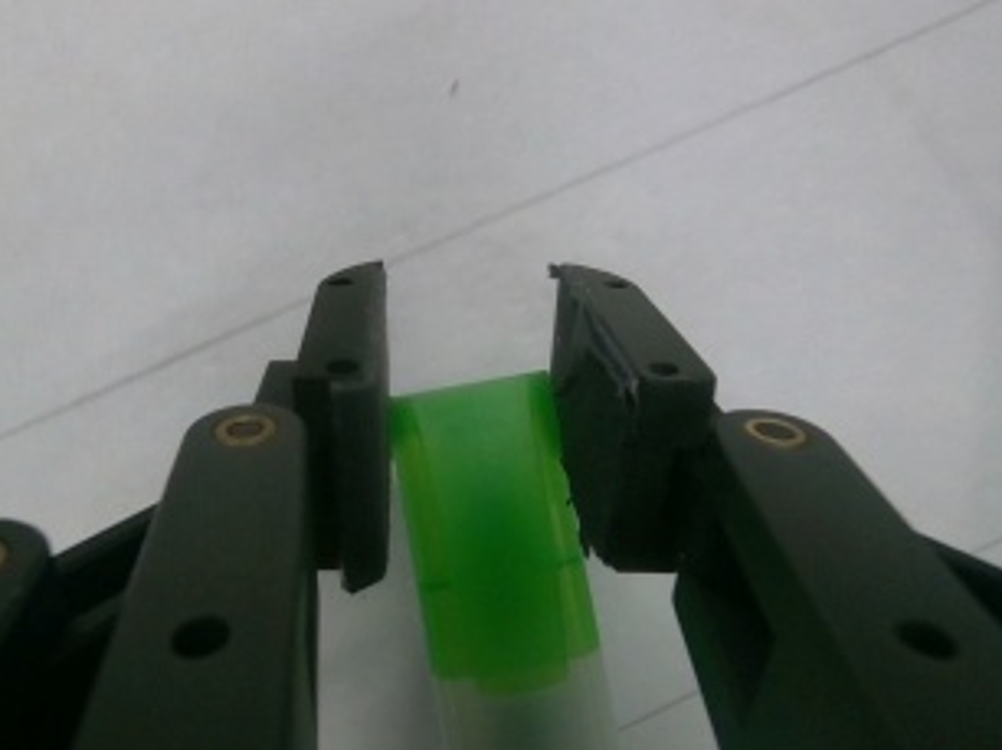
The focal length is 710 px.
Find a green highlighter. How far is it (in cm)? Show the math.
Pixel: (482, 483)
Edge pixels: (423, 606), (584, 577)
Apparent size = √((584 - 423)² + (606 - 577)²) = 164 px
Real size ≈ 2.3 cm
Distance from the camera = focal length × real size / apparent size = 710 × 2.3 / 164 = 10.0 cm
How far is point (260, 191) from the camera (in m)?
0.148
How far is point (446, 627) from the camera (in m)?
0.100
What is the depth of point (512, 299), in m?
0.140
